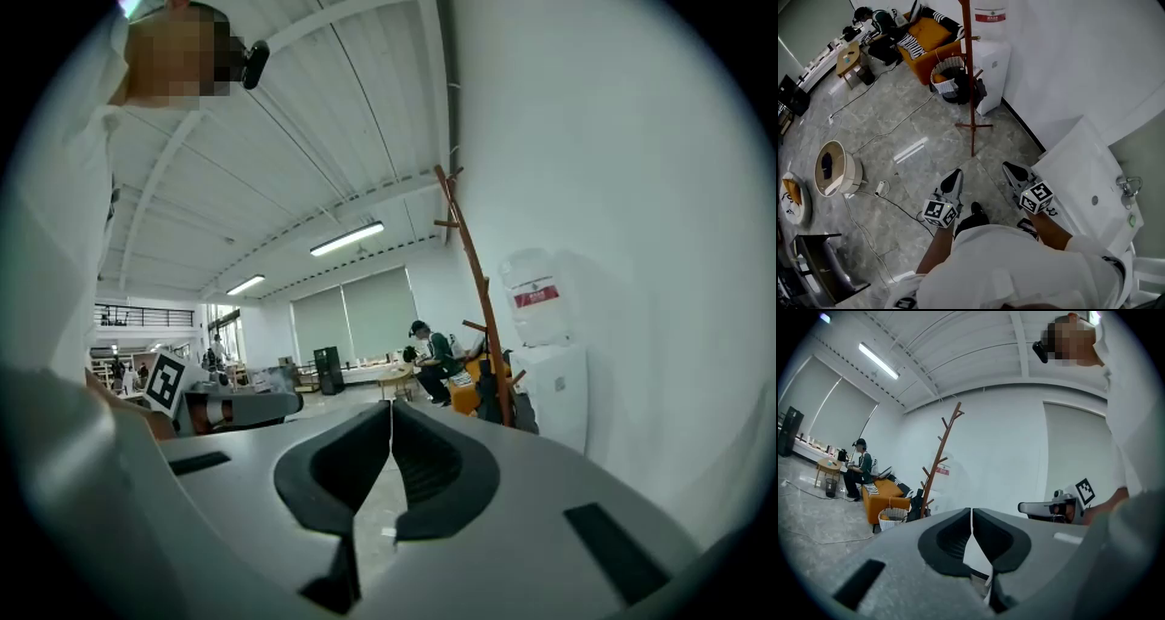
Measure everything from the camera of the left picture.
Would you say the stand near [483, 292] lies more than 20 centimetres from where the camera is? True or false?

True.

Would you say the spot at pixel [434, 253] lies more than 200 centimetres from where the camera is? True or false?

True.

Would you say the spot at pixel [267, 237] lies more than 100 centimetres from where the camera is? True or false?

True.

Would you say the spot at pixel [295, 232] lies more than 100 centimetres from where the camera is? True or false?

True.

